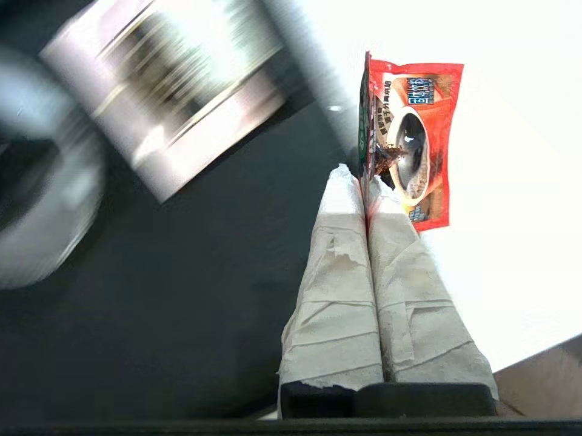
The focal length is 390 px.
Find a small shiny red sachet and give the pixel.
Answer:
(416,145)

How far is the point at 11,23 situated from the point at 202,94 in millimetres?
87

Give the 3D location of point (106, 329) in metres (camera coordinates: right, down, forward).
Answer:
(-0.096, 0.058, 0.214)

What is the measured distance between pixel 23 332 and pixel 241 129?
15.7cm

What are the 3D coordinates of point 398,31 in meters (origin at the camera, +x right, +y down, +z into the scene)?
(0.049, -0.085, 0.175)

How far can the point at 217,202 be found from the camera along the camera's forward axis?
19.6 cm

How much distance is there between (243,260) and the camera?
0.200 meters

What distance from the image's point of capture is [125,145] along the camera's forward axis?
7.62 inches

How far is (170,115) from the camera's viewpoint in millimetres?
185

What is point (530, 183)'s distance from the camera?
0.603 ft

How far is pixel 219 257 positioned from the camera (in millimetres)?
201

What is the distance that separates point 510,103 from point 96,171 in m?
0.201

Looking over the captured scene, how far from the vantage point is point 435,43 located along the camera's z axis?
0.175 metres

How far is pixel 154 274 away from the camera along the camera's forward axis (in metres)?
0.207

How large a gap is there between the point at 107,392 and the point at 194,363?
5.1cm
